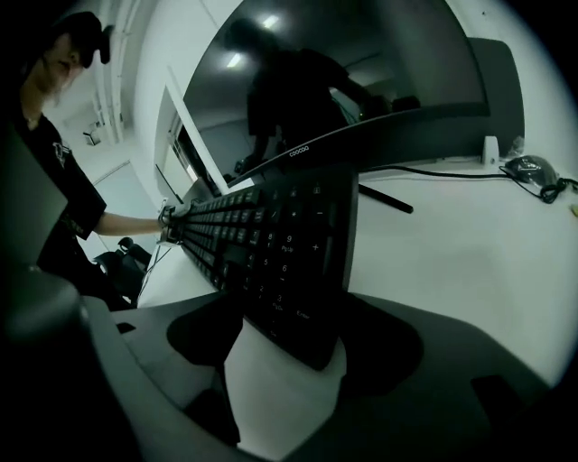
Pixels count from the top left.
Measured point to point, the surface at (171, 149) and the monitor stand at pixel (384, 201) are 210.2 cm apart.
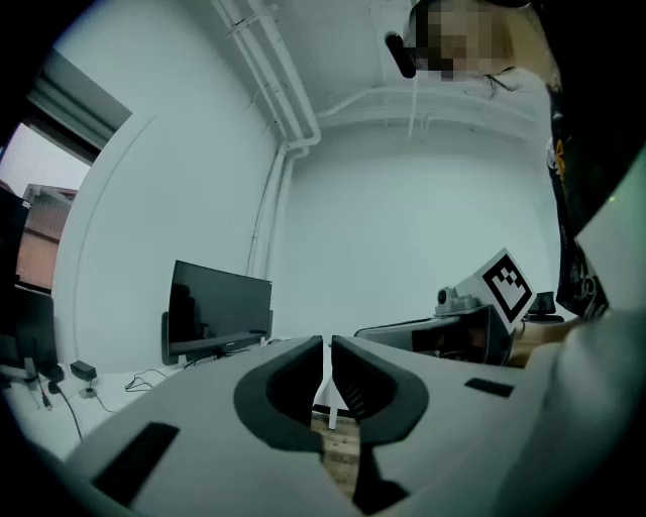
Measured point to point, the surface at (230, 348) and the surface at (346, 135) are 253.6 cm apart.
